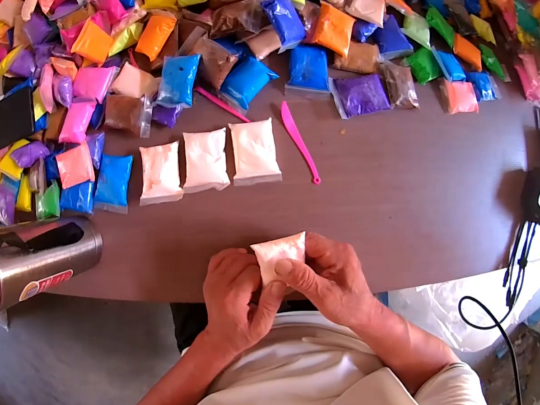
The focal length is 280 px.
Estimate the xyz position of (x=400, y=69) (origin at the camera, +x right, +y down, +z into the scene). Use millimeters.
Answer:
(177, -178, 309)

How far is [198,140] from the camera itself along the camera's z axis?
1.002ft

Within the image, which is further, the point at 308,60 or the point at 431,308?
the point at 431,308

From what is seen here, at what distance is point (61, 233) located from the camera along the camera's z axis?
0.235m

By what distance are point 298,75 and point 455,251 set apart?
1.061 feet

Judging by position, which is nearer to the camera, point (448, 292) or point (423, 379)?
point (423, 379)

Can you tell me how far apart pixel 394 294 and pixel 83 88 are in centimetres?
70.1

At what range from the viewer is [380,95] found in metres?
0.313

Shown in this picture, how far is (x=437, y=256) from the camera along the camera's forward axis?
0.334 meters

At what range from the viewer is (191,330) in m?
0.390

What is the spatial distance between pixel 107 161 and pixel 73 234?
10.3 centimetres

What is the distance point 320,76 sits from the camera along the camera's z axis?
12.24 inches

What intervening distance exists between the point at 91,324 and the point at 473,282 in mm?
1471

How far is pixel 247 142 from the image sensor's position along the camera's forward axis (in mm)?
308

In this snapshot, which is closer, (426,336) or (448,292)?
(426,336)

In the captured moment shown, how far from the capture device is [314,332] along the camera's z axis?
13.81 inches

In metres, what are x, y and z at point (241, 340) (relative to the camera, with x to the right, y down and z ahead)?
(-0.028, 0.147, 0.269)

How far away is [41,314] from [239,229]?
1.463 metres

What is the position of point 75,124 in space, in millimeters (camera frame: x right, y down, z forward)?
(-248, -108, 285)

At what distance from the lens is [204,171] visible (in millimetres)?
308

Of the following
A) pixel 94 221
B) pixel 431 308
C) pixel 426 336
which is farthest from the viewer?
pixel 431 308

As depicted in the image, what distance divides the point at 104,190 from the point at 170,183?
9.2 cm

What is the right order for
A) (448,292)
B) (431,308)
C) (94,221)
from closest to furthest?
1. (94,221)
2. (431,308)
3. (448,292)
